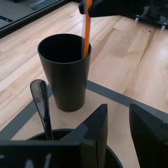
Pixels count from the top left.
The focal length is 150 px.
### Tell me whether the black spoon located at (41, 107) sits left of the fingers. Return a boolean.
True

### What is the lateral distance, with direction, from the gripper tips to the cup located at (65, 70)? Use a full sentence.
Taken left-right from the claw, the cup located at (65, 70) is located 2.6 inches to the left.

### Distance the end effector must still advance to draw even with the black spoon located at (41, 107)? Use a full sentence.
Along the tool axis, the black spoon located at (41, 107) sits beyond the tool tip by 2.7 inches.

